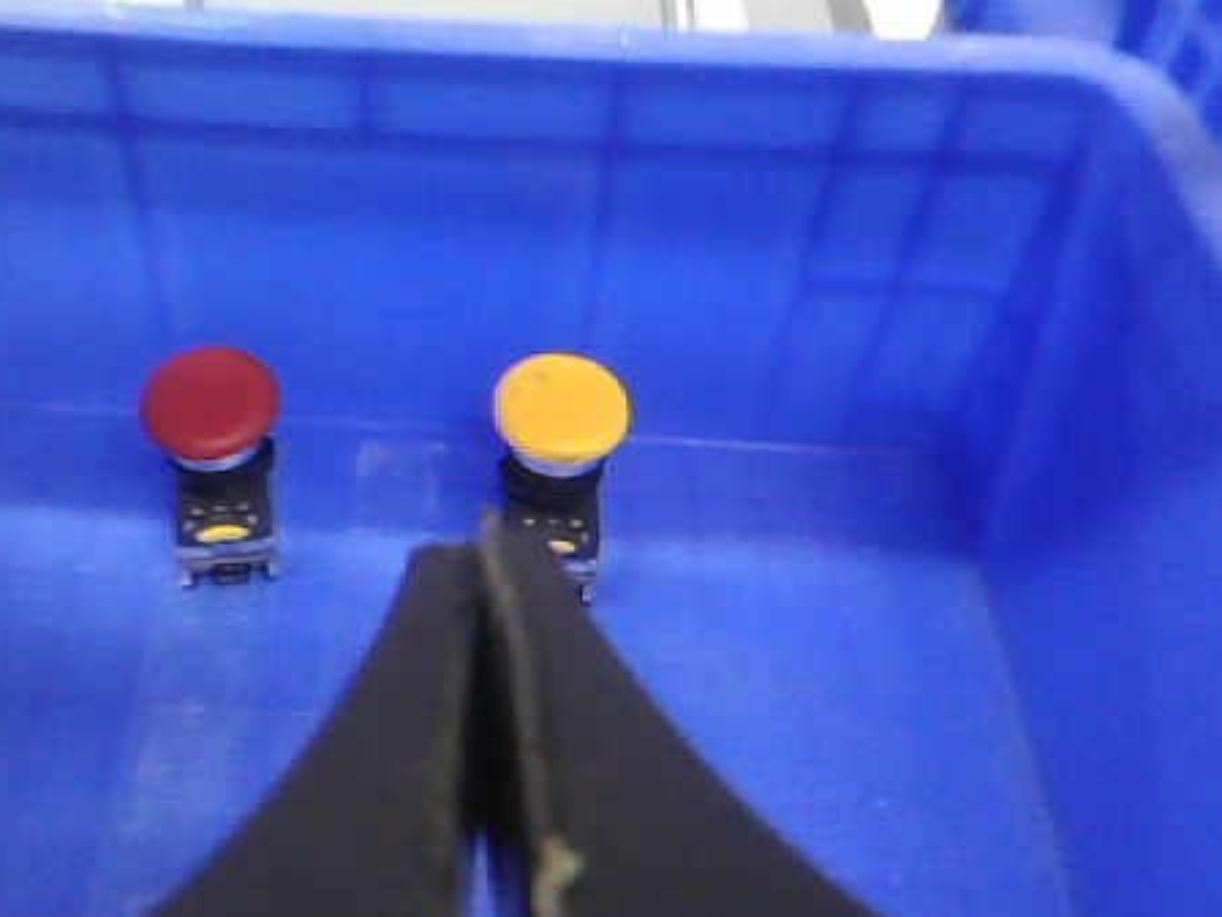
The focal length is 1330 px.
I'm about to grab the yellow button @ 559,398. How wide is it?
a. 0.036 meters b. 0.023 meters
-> a
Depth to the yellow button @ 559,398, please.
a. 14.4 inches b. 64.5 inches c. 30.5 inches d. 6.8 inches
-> a
